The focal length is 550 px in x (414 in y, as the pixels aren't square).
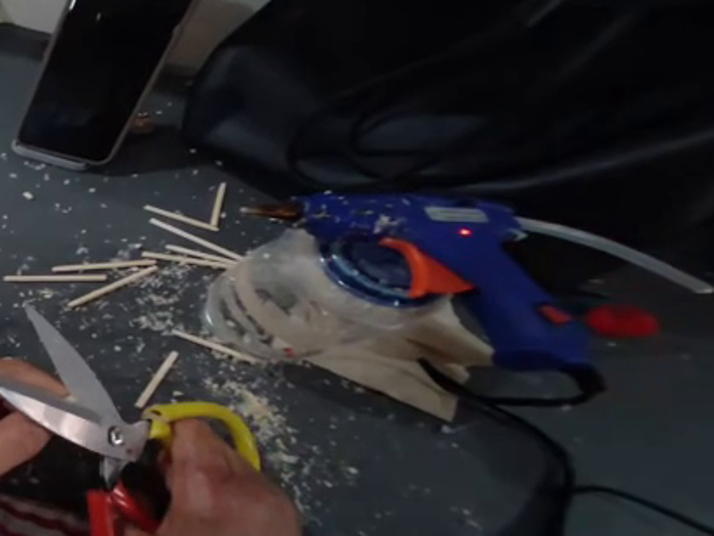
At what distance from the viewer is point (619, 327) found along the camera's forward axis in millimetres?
579

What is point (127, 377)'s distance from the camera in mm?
331

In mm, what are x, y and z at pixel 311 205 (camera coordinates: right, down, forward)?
(-15, -37, 290)

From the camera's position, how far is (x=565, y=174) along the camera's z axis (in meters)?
0.467

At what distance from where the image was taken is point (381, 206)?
0.307m

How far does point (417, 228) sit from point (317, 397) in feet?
0.533

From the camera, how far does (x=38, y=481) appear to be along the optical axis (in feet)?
0.874

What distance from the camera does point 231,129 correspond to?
17.87 inches

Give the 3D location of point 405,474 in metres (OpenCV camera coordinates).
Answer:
(0.029, 0.161, 0.410)

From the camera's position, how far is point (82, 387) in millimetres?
226

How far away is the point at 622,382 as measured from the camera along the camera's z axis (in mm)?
561

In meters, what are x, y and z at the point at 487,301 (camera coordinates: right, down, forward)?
(0.047, 0.019, 0.317)

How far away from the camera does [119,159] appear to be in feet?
1.401

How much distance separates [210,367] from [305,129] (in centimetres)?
21.9
